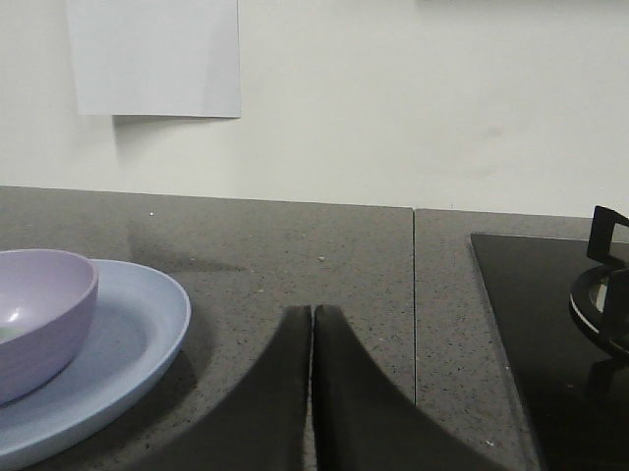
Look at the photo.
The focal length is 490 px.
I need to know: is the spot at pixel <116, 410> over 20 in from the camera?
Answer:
no
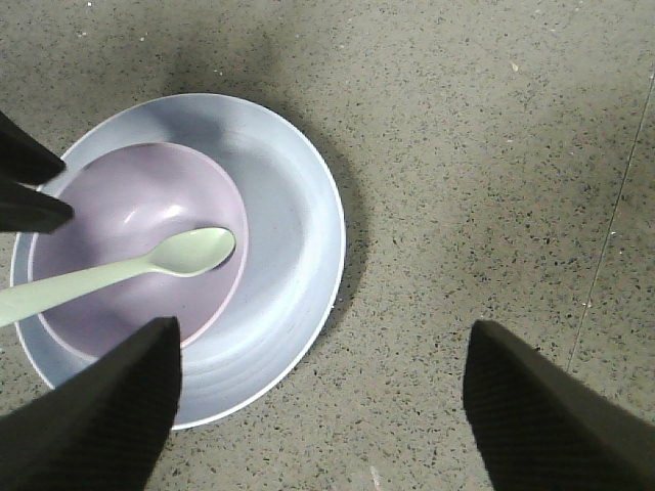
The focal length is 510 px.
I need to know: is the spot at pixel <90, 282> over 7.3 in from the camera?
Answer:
yes
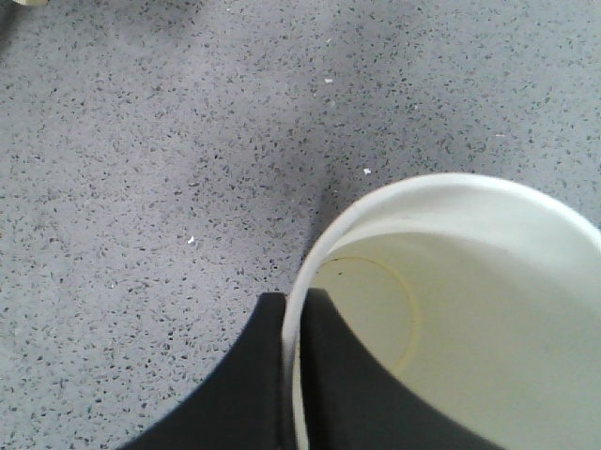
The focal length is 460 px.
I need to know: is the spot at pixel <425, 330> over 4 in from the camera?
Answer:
yes
